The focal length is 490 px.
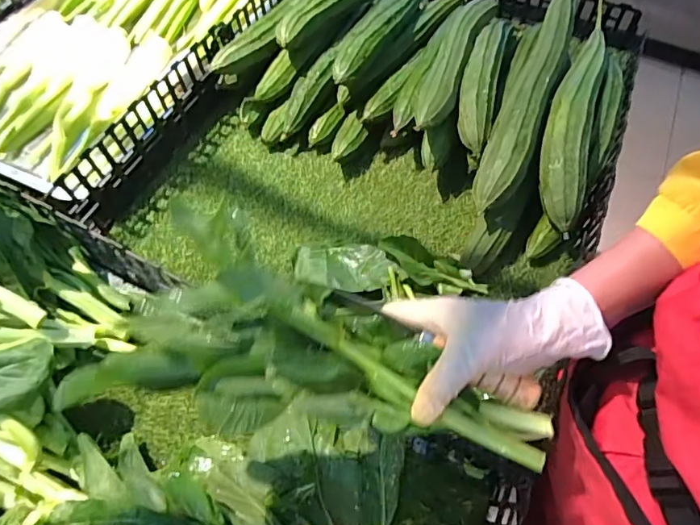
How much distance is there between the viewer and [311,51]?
0.749 m

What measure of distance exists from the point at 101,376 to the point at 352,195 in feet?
1.433

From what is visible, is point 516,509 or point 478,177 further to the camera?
point 478,177

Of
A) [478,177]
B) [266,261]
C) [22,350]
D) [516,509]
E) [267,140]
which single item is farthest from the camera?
[267,140]

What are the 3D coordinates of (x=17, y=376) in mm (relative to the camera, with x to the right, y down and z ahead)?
(-293, 99, 457)

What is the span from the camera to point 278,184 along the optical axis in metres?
0.716

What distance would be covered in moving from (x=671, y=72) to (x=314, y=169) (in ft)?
6.737

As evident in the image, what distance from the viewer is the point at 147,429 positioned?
0.529 meters

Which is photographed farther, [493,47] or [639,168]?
[639,168]

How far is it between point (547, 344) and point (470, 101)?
0.396 m

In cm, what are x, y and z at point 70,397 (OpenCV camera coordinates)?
(-17.6, 8.5, 32.6)

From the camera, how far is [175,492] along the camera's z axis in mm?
457

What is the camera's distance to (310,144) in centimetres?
72.8

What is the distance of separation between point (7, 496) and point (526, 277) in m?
0.580

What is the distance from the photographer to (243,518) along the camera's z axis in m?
0.479

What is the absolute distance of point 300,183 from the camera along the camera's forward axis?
71.3 centimetres

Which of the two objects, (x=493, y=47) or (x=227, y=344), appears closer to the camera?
(x=227, y=344)

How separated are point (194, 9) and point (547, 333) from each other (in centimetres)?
84.5

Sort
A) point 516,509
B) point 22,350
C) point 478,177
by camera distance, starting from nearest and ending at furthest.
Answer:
point 22,350 < point 516,509 < point 478,177

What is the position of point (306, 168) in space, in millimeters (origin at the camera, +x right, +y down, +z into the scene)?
(-65, -143, 731)

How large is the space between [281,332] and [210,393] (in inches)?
2.34

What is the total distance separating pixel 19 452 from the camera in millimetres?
459

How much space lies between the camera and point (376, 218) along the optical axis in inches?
26.62
